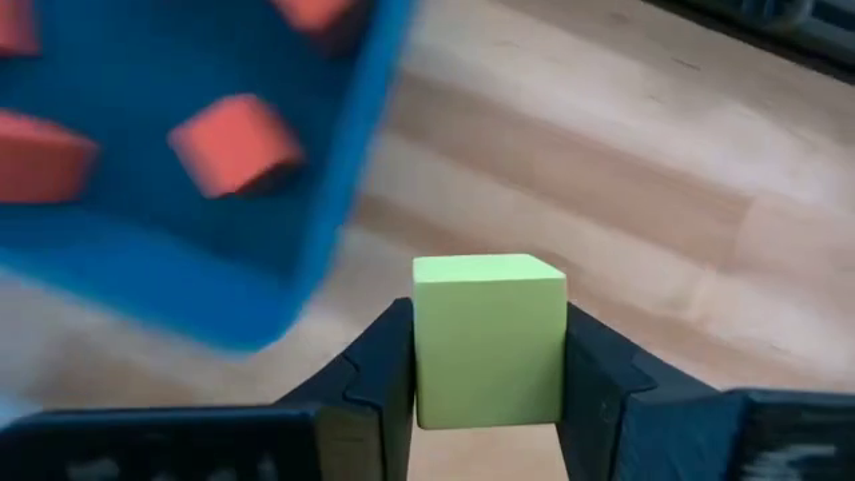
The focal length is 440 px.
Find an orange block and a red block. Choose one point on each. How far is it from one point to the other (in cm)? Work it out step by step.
Orange block: at (235, 146), depth ≈ 16.2 cm
Red block: at (19, 44), depth ≈ 19.1 cm
Gap across the image ≈ 12.1 cm
Depth gap = 19.1 - 16.2 = 2.9 cm
Straight-line distance = √(gap across the image² + depth gap²) = √(12.1² + 2.9²) = 12.4 cm
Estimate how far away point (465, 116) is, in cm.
19.8
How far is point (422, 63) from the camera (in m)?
0.196
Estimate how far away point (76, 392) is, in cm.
20.2
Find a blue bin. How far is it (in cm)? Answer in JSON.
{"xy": [206, 266], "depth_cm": 19.3}
